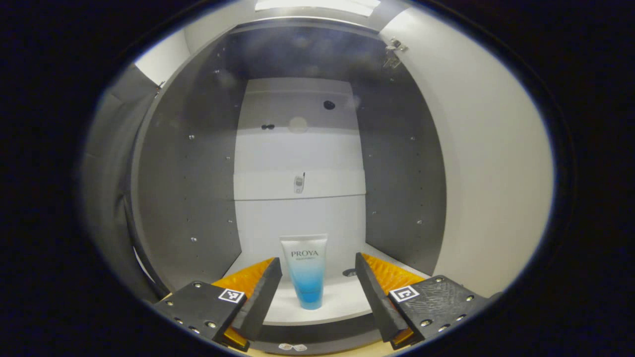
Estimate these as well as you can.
How much distance separates the camera from the white-to-blue squeeze tube near (307, 271)?
[A] 0.156 metres [B] 0.270 metres
-> [A] 0.156 metres
Less than 0.3 metres between the lens and the cabinet near (188, 173)?
[A] No [B] Yes
-> [B] Yes
Distance from the white-to-blue squeeze tube near (307, 271) to the spot at (325, 299)?
[A] 0.021 metres [B] 0.090 metres [C] 0.043 metres [D] 0.188 metres
-> [B] 0.090 metres
Identify the one closer to the camera: the spot at (400, 96) or the spot at (221, 157).
[A] the spot at (400, 96) [B] the spot at (221, 157)
-> [A] the spot at (400, 96)
The spot at (221, 157) to the spot at (400, 96), how far?
[A] 0.132 metres [B] 0.235 metres [C] 0.418 metres [D] 0.075 metres
-> [C] 0.418 metres
How far back from the lens is the spot at (394, 242)?
[A] 0.156 metres [B] 0.044 metres [C] 0.083 metres [D] 0.293 metres
-> [D] 0.293 metres
The spot at (389, 261): more than 0.2 metres from the lens or not?
[A] No [B] Yes
-> [B] Yes
